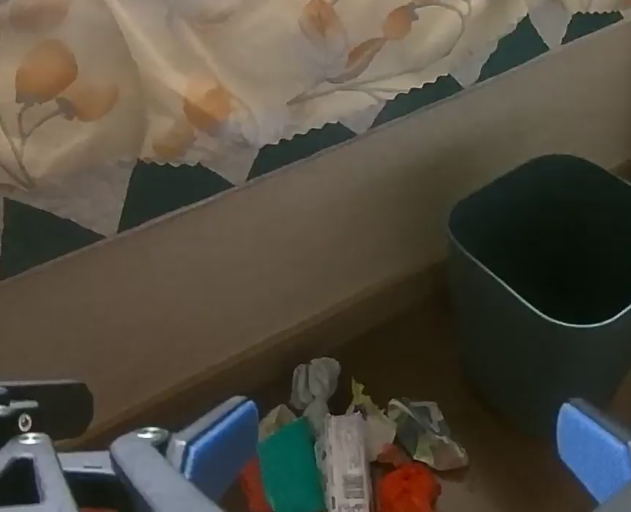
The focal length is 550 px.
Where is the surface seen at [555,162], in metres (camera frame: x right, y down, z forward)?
(0.287, -0.117, 0.607)

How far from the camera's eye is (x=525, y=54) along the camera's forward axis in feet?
2.042

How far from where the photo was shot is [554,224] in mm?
657

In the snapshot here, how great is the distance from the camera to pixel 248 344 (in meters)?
0.813

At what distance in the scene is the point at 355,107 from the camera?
582 millimetres

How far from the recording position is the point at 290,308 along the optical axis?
78.9cm

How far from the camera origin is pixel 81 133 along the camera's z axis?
1.705 feet

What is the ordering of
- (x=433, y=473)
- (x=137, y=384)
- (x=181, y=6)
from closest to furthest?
(x=181, y=6) → (x=433, y=473) → (x=137, y=384)

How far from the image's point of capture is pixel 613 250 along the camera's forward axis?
0.610 meters

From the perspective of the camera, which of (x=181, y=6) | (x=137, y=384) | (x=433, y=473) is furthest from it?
(x=137, y=384)

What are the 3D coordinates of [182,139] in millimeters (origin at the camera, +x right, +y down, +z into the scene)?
(-138, -118, 535)

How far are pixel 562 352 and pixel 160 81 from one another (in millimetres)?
472

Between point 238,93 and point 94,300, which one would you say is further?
point 94,300

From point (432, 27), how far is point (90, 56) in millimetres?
372

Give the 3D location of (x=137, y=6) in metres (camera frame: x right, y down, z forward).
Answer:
(-0.190, -0.249, 0.491)

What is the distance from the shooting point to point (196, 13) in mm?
510

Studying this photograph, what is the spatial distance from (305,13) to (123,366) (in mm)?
542

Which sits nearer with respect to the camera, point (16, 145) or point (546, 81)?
point (16, 145)

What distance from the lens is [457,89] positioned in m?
0.622

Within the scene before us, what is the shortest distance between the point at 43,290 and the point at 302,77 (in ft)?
1.358

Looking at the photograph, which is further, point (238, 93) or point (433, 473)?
point (433, 473)

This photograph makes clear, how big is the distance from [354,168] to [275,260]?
16.2cm

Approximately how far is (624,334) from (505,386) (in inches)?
6.32
